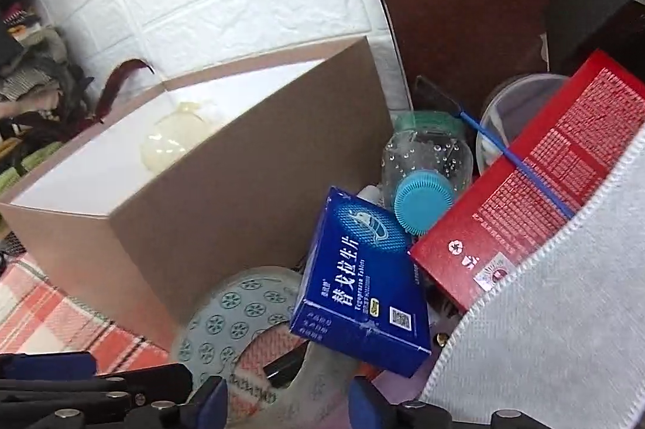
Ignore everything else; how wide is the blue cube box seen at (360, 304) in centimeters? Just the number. 5.5
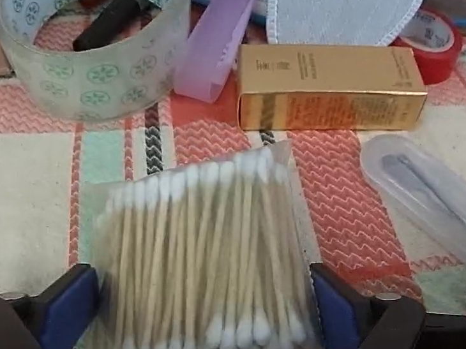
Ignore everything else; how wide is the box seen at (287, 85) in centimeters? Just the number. 3.6
